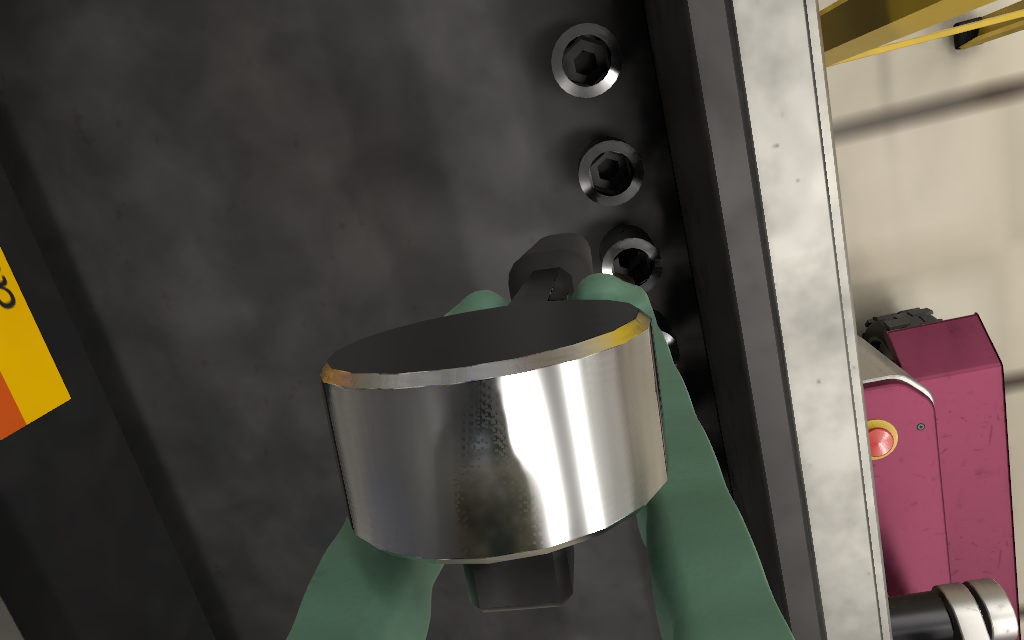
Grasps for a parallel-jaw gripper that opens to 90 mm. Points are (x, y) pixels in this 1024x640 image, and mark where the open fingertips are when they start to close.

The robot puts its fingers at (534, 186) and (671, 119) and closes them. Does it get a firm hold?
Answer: Yes

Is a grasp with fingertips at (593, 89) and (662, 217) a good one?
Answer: No

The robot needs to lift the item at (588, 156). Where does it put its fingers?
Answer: [[563, 193], [653, 140]]

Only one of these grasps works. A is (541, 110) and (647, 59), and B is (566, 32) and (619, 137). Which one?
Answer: A

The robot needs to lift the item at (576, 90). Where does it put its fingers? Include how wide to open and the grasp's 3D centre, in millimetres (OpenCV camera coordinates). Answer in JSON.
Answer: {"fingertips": [[533, 46], [636, 82]], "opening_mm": 53, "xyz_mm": [36, -125, 335]}

